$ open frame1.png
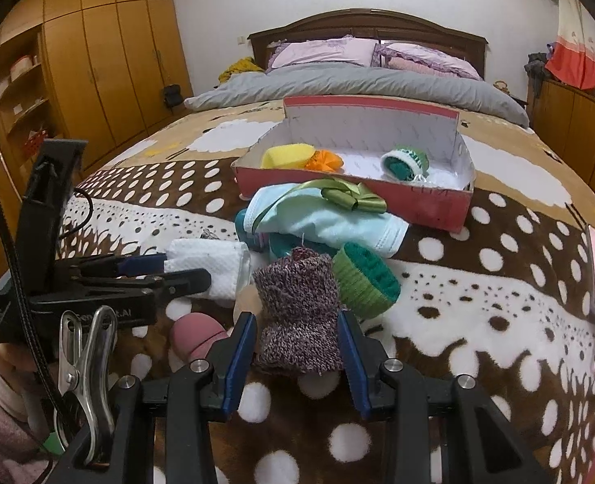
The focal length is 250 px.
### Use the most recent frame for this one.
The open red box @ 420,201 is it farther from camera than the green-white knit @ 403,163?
no

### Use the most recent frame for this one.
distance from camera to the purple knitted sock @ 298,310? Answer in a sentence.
The camera's distance to the purple knitted sock @ 298,310 comes out to 12.6 cm.

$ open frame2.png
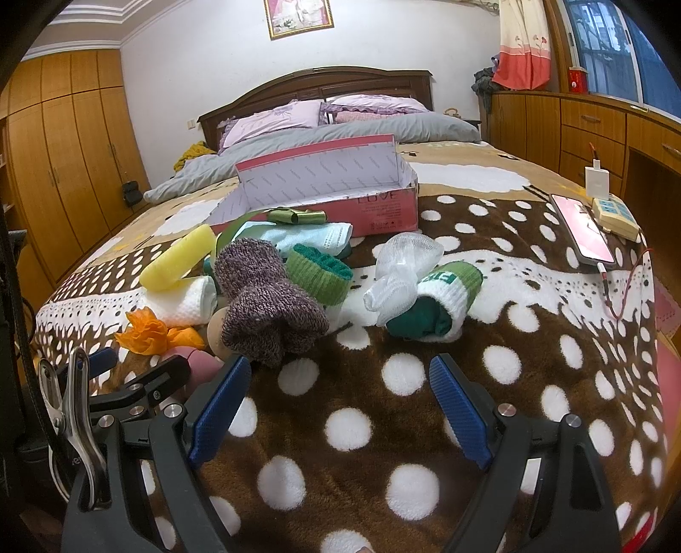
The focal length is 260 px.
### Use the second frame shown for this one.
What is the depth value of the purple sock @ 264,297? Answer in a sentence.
The camera is separated from the purple sock @ 264,297 by 12.5 cm.

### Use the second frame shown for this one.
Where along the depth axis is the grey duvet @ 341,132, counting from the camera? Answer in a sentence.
The photo places the grey duvet @ 341,132 at a depth of 98.1 cm.

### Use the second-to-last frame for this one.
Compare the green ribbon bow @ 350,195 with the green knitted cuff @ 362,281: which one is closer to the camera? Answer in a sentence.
Between the green ribbon bow @ 350,195 and the green knitted cuff @ 362,281, the one that comes first in depth is the green knitted cuff.

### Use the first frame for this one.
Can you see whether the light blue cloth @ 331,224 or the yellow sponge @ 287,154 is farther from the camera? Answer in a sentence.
In terms of distance to the camera, between the light blue cloth @ 331,224 and the yellow sponge @ 287,154 the larger belongs to the yellow sponge.

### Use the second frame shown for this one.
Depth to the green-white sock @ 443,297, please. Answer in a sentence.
Along the camera's viewing axis, the green-white sock @ 443,297 is 13.8 cm out.

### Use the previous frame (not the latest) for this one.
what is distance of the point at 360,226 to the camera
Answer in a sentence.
Seen from the camera, the point at 360,226 lies at a depth of 17.6 cm.

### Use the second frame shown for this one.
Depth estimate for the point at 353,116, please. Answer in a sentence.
The camera is separated from the point at 353,116 by 138.6 cm.

